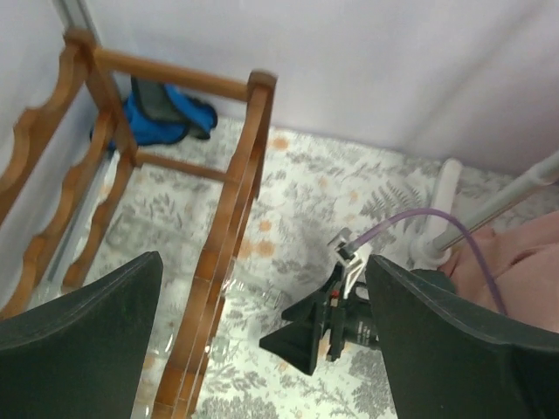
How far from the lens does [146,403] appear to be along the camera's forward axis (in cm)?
48.5

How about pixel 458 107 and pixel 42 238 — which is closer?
pixel 42 238

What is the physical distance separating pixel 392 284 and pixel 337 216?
0.525 m

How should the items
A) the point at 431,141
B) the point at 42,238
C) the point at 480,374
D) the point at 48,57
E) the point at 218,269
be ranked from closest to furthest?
1. the point at 480,374
2. the point at 218,269
3. the point at 42,238
4. the point at 48,57
5. the point at 431,141

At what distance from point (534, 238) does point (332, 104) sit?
0.351 metres

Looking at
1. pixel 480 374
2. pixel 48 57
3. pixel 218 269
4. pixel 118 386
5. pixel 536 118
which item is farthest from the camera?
pixel 536 118

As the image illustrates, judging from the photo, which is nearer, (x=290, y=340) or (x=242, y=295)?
(x=290, y=340)

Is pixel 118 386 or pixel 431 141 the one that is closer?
pixel 118 386

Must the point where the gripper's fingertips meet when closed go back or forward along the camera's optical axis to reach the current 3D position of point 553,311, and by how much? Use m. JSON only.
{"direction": "forward", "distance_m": 0.177}

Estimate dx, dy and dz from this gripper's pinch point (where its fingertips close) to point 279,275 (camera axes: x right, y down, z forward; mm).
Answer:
(6, 82, 435)

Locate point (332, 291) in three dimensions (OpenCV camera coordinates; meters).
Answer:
(0.061, 0.096, 0.439)

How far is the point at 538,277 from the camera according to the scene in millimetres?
346

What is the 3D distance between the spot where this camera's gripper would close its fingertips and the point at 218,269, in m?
0.199

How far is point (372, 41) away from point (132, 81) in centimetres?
36.3

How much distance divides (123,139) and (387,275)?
0.518 m

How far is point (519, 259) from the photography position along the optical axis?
15.77 inches

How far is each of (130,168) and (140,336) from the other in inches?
21.48

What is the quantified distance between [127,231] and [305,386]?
353mm

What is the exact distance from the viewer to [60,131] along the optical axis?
0.544 metres

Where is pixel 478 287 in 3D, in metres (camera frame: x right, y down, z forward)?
(0.269, 0.106, 0.511)

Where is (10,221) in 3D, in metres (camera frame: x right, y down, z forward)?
(-0.335, 0.015, 0.455)

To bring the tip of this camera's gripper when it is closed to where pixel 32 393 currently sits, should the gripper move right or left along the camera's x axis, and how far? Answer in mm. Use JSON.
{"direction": "left", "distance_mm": 39}

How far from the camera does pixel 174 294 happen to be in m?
0.551

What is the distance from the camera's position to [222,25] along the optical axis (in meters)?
0.522

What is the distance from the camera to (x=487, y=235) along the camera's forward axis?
57.9cm

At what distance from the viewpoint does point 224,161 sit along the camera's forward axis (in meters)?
0.656

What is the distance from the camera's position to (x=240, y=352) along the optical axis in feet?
1.739
